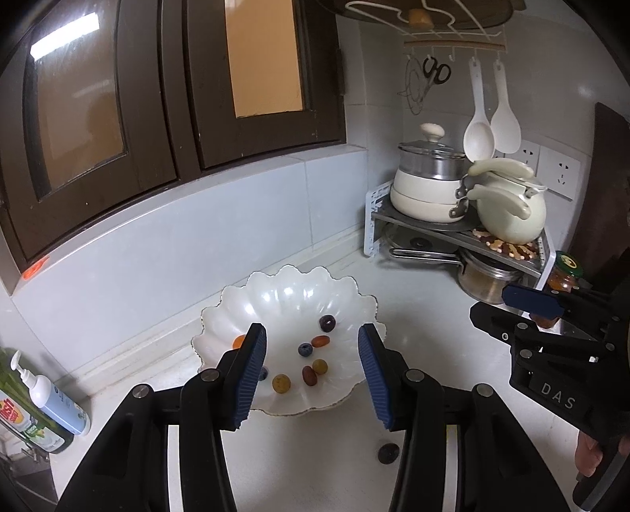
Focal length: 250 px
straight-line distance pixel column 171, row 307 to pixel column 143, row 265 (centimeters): 9.5
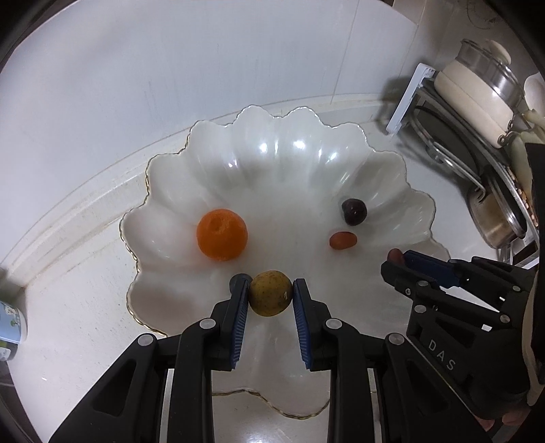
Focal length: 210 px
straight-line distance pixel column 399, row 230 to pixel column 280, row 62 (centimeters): 22.8
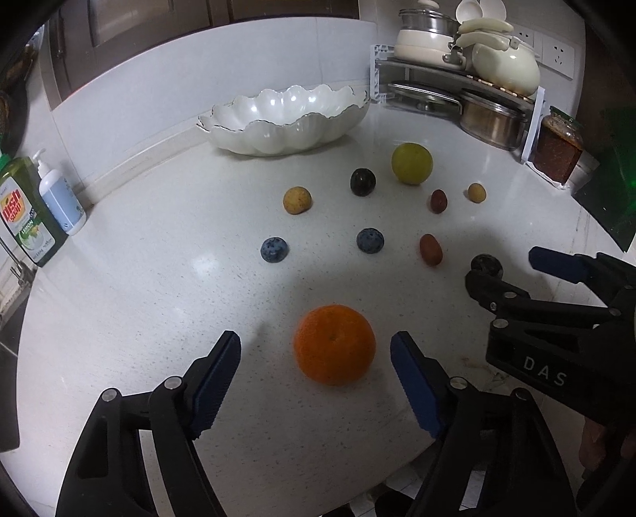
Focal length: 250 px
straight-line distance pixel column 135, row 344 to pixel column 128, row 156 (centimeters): 42.2
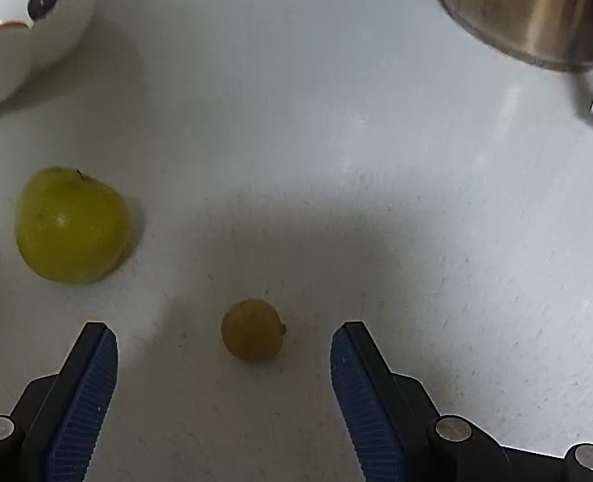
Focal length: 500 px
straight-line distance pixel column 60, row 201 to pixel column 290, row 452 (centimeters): 12.5
